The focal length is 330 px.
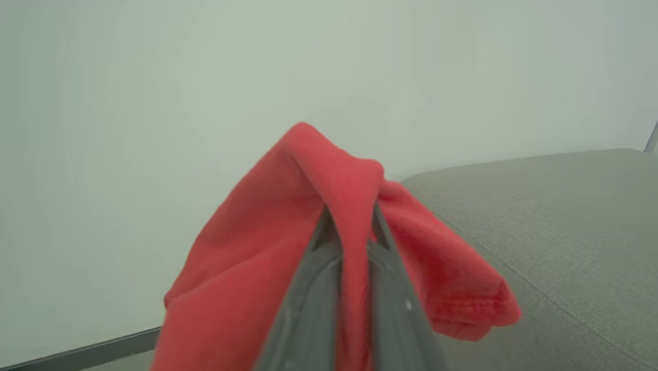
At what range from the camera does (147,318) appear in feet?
2.066

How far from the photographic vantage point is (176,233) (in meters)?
0.581

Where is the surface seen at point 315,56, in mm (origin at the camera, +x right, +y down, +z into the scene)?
(-22, -220, 549)

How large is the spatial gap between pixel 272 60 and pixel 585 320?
0.569 metres

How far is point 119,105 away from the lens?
1.516ft

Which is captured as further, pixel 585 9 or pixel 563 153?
pixel 563 153

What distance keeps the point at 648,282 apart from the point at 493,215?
0.221 m

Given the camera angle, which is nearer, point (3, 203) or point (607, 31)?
point (3, 203)

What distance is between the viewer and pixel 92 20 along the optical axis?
409 mm

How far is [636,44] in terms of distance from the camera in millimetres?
890

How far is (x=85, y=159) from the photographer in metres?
0.473

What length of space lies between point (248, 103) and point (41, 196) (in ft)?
1.070

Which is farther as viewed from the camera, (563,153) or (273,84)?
(563,153)

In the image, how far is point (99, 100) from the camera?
1.474 ft

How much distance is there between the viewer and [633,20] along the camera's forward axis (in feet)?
2.724

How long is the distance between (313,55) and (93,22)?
0.304 meters

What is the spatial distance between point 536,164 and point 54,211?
0.960 m

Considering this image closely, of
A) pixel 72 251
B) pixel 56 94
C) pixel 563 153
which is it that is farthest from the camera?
pixel 563 153

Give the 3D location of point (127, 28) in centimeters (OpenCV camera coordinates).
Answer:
(-26.4, -20.7, 42.8)

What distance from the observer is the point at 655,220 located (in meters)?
0.514

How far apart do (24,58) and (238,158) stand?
0.981 feet

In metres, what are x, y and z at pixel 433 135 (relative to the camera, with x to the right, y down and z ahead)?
(0.247, -0.119, 0.742)

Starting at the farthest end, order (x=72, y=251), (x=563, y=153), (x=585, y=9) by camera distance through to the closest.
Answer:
(x=563, y=153) > (x=585, y=9) > (x=72, y=251)
